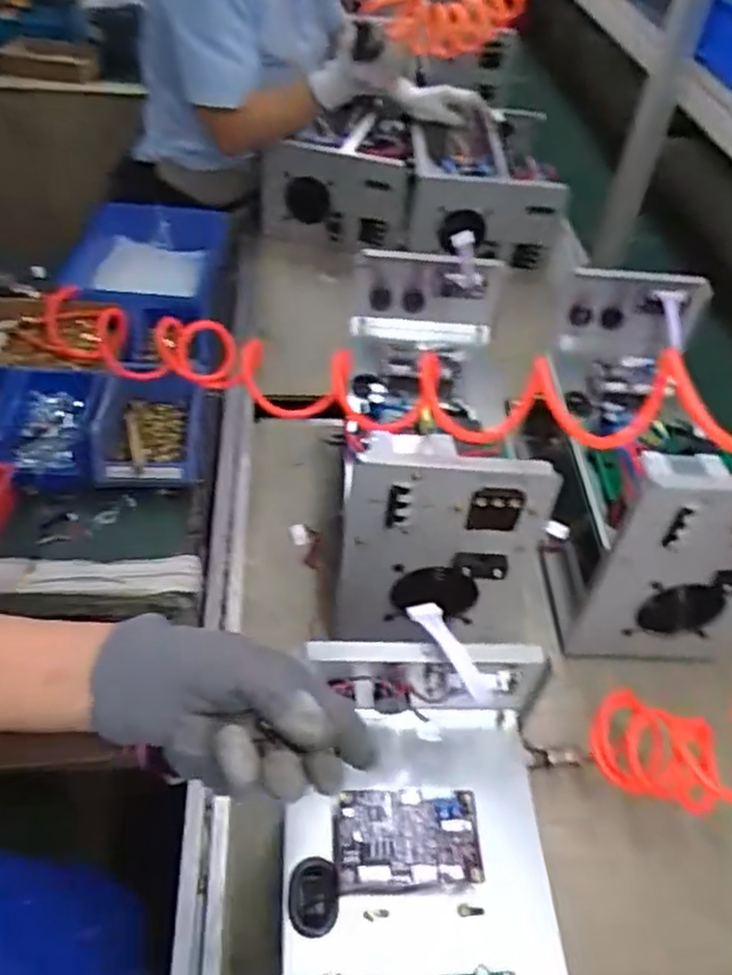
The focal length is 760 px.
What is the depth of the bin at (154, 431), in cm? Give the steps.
Opposite edges: (90, 431), (202, 431)
Actual size ≈ 14.0 cm
Size in pixels = 202 − 90 = 112 px
Distance = focal length × actual size / size in pixels = 760 × 14.0 / 112 = 95.0 cm
